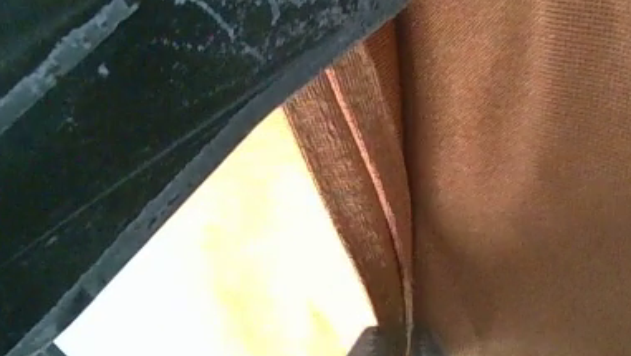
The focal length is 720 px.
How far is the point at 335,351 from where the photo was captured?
7.08 inches

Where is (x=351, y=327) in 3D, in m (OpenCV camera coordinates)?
(0.009, 0.035, 0.168)

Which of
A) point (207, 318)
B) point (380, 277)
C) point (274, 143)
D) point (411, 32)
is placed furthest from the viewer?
point (207, 318)

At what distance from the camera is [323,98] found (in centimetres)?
11.6

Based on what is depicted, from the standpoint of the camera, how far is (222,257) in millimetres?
202

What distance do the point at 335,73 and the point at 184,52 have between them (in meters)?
0.028

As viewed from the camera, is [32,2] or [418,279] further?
[418,279]

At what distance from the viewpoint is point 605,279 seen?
10.4 cm

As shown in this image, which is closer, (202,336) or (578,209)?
(578,209)

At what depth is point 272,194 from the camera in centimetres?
16.6

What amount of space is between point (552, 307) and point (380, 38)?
5.2 centimetres

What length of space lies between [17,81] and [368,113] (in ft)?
0.172

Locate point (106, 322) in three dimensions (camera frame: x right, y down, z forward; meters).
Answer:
(-0.093, 0.066, 0.330)

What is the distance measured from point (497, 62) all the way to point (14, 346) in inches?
2.93

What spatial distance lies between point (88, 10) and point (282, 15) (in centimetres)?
2.4

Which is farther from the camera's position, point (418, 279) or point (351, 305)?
point (351, 305)

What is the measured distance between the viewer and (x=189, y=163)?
0.320 ft

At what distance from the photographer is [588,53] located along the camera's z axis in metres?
0.089

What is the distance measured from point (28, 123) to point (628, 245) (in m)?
0.080

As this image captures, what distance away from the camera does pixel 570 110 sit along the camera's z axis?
9.5cm

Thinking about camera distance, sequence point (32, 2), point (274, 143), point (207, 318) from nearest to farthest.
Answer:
1. point (32, 2)
2. point (274, 143)
3. point (207, 318)

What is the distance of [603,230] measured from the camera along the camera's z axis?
10.0 cm

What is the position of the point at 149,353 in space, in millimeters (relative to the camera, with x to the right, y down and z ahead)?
(-69, 74, 304)
